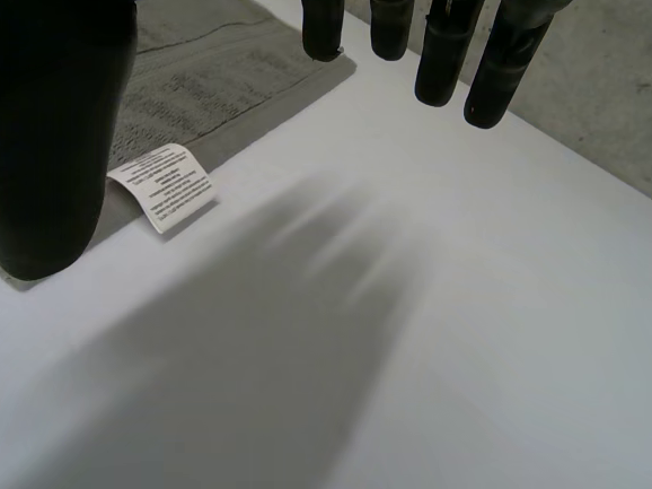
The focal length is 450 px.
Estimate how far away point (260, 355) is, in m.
0.173
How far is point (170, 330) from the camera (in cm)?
16.6
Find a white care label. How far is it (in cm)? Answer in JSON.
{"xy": [166, 178], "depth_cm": 20.5}
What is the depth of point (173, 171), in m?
0.210
